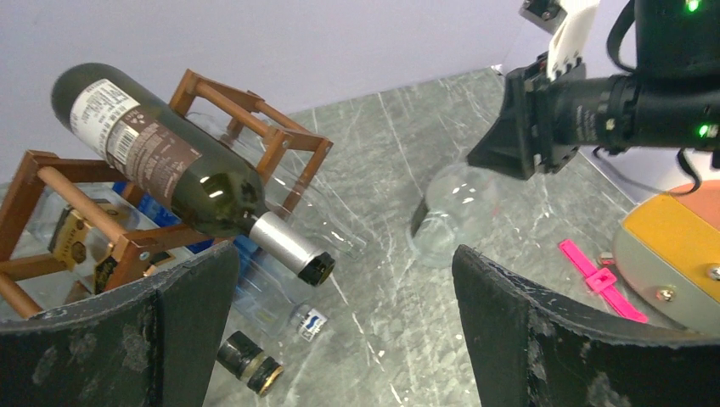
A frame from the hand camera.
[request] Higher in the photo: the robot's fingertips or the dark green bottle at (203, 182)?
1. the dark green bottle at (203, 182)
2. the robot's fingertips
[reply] 1. the dark green bottle at (203, 182)
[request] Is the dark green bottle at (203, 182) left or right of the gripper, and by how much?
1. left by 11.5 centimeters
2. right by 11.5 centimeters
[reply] 1. left by 11.5 centimeters
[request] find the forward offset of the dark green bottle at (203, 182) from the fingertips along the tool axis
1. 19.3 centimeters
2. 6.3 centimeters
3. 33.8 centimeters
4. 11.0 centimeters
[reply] 4. 11.0 centimeters
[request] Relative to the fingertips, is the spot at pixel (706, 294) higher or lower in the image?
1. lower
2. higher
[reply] 1. lower
